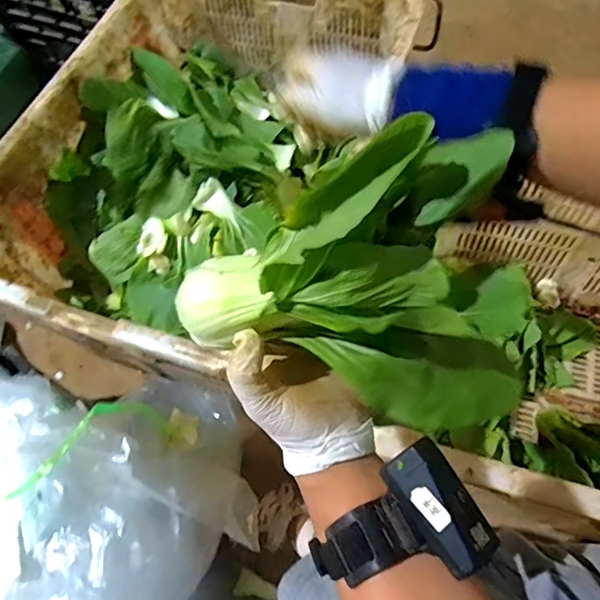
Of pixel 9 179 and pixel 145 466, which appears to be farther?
pixel 9 179

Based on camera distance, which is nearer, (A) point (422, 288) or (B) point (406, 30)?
(A) point (422, 288)

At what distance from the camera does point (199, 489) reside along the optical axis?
0.60 m

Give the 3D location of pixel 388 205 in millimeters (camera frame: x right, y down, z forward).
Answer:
(52, -55, 298)

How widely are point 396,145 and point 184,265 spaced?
1.703ft

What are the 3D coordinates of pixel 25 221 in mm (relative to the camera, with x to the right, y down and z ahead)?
(-394, -113, 731)

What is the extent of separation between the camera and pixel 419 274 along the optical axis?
10.87 inches

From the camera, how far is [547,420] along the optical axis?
762 mm

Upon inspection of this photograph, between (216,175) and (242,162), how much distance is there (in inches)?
2.20

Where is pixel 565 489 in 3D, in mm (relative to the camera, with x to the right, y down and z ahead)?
(228, 163, 436)

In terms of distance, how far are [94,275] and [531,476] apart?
64.9 centimetres

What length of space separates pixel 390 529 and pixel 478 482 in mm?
187

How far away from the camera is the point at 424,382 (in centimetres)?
32.6

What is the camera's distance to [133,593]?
1.688 ft

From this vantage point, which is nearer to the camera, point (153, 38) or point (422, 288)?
point (422, 288)

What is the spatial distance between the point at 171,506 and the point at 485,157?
1.530 ft

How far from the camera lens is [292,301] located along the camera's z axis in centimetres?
29.2

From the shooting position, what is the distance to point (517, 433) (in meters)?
0.80

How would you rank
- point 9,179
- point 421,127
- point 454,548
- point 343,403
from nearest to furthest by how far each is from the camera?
point 421,127 < point 454,548 < point 343,403 < point 9,179

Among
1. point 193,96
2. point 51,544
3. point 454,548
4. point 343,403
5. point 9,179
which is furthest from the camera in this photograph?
point 193,96

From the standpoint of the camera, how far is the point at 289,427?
311 millimetres

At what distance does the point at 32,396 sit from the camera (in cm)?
49.6

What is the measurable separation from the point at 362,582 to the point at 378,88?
0.32 m
